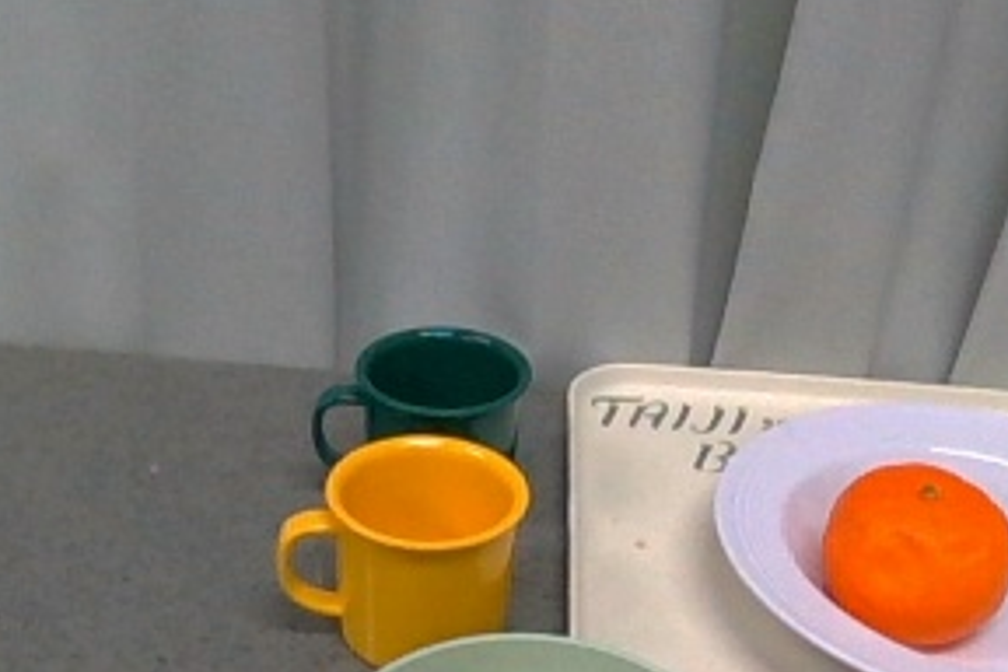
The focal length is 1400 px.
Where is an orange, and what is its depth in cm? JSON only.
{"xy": [918, 551], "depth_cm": 54.6}
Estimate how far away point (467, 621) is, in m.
0.536
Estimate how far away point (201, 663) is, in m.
0.550
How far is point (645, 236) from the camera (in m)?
0.702
